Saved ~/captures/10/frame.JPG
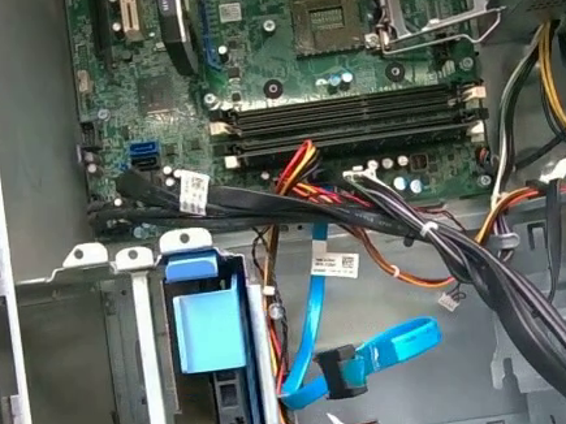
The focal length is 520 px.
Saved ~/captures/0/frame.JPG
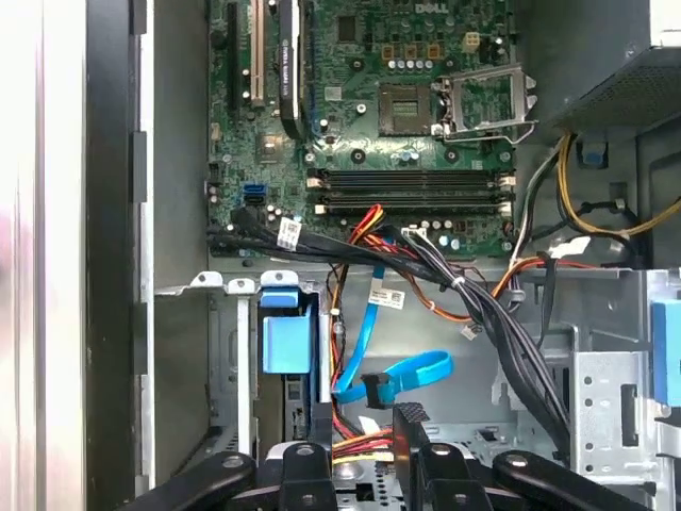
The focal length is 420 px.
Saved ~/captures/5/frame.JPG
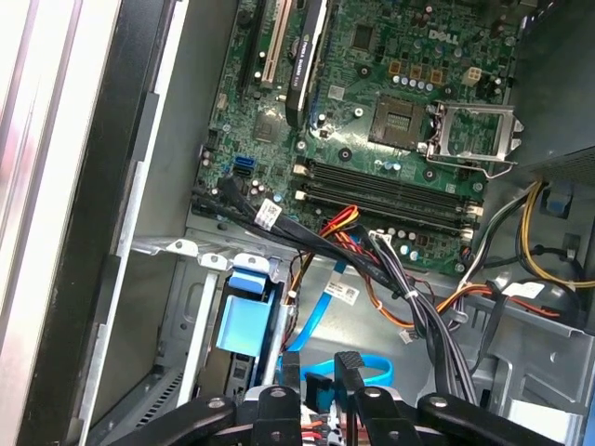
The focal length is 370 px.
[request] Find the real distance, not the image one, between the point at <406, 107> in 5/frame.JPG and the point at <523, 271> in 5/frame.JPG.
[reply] 6.9 inches
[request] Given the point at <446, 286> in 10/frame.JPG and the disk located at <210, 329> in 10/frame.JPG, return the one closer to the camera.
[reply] the disk located at <210, 329> in 10/frame.JPG
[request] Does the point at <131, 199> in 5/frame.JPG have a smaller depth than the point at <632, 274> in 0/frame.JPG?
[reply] yes
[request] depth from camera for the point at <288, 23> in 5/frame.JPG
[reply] 12.3 inches
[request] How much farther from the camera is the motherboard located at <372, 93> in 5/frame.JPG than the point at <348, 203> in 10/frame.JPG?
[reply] 2.1 inches
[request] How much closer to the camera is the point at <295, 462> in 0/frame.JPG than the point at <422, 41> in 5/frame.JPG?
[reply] 8.3 inches
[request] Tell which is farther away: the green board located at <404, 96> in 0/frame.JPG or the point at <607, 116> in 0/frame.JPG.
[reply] the green board located at <404, 96> in 0/frame.JPG
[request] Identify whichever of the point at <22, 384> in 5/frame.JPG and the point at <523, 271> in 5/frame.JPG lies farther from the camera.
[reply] the point at <523, 271> in 5/frame.JPG
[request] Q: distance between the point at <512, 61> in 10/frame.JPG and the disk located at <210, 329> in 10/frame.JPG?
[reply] 10.6 inches
